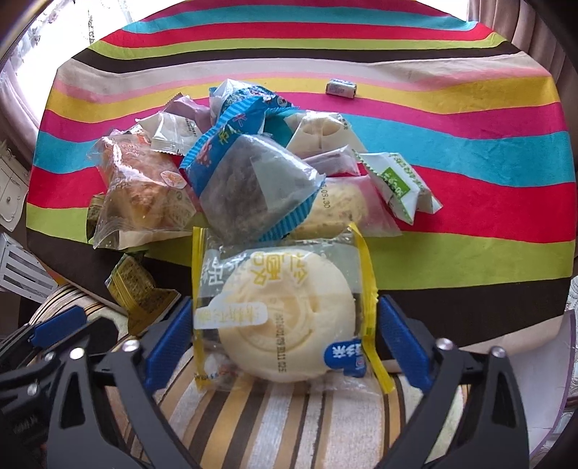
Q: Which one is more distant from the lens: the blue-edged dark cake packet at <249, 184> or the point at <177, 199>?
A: point at <177, 199>
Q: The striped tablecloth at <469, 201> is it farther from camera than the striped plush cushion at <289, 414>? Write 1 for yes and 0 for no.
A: 1
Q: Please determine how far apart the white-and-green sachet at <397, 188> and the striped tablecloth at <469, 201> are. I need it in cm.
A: 11.0
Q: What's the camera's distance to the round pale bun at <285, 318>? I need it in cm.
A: 9.1
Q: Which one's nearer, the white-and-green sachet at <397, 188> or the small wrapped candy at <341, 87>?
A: white-and-green sachet
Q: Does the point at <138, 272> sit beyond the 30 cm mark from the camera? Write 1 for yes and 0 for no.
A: 0
